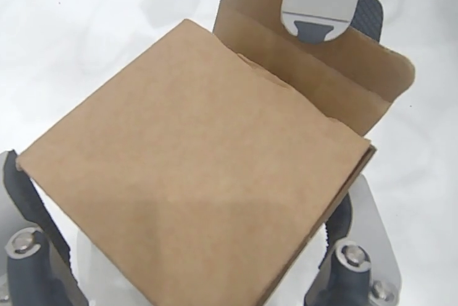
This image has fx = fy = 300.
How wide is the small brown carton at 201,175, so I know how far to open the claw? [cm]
About 9.9 cm.
